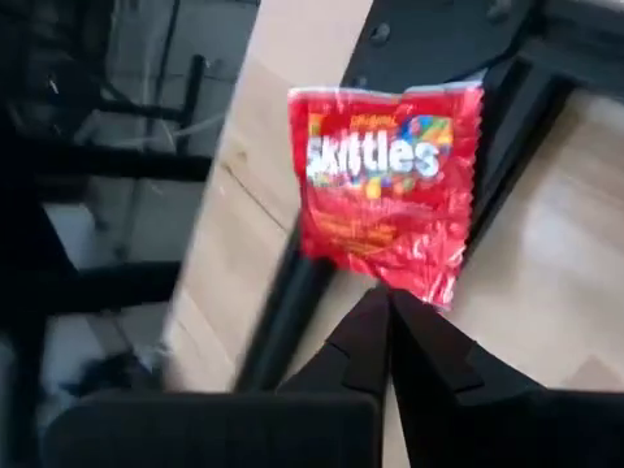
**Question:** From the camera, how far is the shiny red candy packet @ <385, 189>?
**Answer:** Approx. 14.6 cm

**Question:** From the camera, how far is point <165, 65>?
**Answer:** Approx. 224.9 cm

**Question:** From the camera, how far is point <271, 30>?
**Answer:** Approx. 24.1 cm

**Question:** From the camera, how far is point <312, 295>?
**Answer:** Approx. 20.3 cm

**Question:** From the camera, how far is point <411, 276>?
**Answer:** Approx. 14.3 cm

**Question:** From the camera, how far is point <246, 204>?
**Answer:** Approx. 26.6 cm

